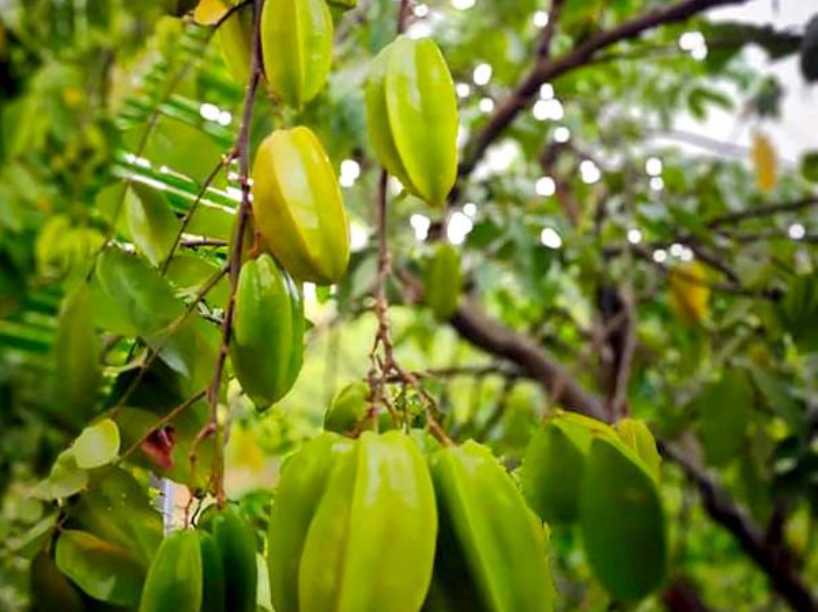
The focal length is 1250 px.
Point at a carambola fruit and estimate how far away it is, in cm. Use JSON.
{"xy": [414, 117], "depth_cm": 57.0}
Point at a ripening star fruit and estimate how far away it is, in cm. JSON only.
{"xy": [350, 551], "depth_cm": 47.4}
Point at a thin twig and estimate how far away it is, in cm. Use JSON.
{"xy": [257, 74], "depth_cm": 58.5}
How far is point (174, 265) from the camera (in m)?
0.645
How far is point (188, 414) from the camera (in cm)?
61.4
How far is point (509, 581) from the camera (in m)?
0.494
